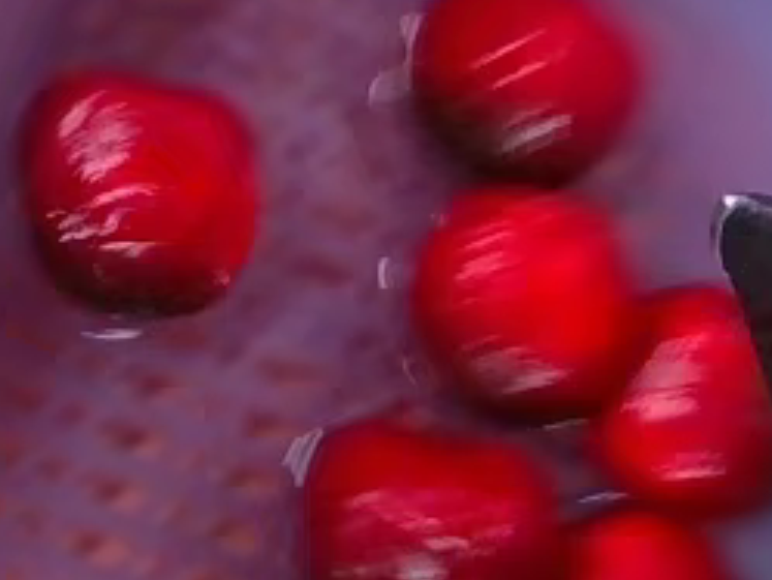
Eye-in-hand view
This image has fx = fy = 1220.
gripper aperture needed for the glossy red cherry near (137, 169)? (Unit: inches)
1.2 inches
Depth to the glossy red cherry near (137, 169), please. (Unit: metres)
0.148 metres
